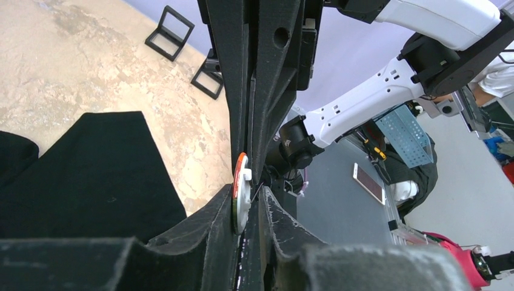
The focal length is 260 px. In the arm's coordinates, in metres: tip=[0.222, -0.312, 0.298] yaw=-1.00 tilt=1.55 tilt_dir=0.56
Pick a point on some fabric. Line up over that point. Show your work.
Fabric: at (93, 191)
Where the gripper would land: (247, 189)
Error right in the picture ≈ -0.079 m
Error up in the picture ≈ 0.107 m
Picture right, in the arm's axes = (cos(yaw), sin(yaw)) = (cos(-1.00), sin(-1.00)) = (0.540, -0.841)
Picture up, in the arm's axes = (-sin(yaw), cos(yaw)) = (0.841, 0.540)
Move = error right × picture right + error up × picture up = -0.079 × (0.540, -0.841) + 0.107 × (0.841, 0.540) = (0.047, 0.124) m
Goal = tip + move = (0.222, -0.312) + (0.047, 0.124) = (0.269, -0.188) m
Distance to move = √(0.047² + 0.124²) = 0.133 m
Lined up already (within 0.02 m)? 0.133 ≥ 0.02, so no
